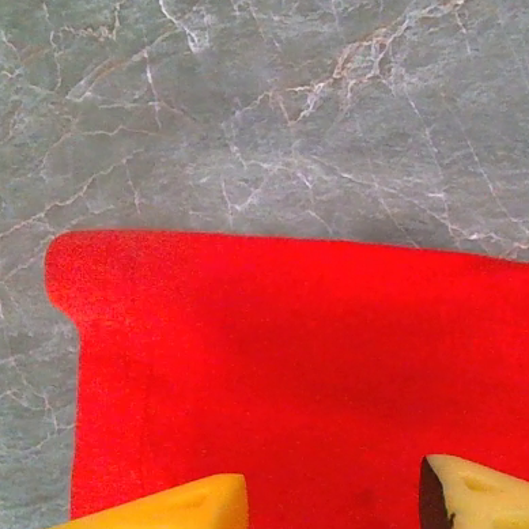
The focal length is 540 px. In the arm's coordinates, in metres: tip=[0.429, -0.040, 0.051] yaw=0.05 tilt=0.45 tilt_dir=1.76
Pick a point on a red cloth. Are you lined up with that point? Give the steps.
Red cloth: pixel (302, 366)
Going straight down, the gripper lands at: (343, 429)
Offset right in the picture ~ -0.010 m
Offset up in the picture ~ 0.016 m
Picture right, in the arm's axes = (cos(yaw), sin(yaw)) = (cos(0.05), sin(0.05)) = (0.999, 0.050)
Picture up, in the arm's axes = (-sin(yaw), cos(yaw)) = (-0.050, 0.999)
Move = offset right * picture right + offset up * picture up = -0.010 * (0.999, 0.050) + 0.016 * (-0.050, 0.999) = (-0.011, 0.015) m
Goal = tip + move = (0.429, -0.040) + (-0.011, 0.015) = (0.418, -0.025) m
Distance to move = sqrt((-0.011)**2 + 0.015**2) = 0.019 m
Lined up (within 0.02 m)? 0.019 < 0.02, so yes
